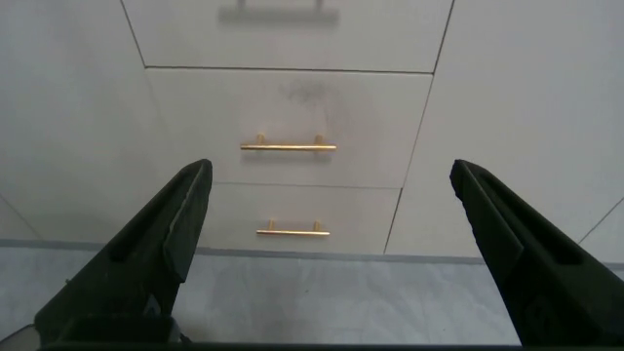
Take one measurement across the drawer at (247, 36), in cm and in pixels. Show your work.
True size ≈ 39.4 cm
Edge pixels: (136, 36), (442, 36)
Size in the image = 442 − 136 = 306 px
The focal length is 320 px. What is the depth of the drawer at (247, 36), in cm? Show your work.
Distance = focal length × true size / size in the image = 320 × 39.4 / 306 = 41.2 cm
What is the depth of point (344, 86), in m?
0.456
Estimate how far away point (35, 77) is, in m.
0.456
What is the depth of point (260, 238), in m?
0.738
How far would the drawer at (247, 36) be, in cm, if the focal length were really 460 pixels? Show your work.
Distance = focal length × true size / size in the image = 460 × 39.4 / 306 = 59.2 cm
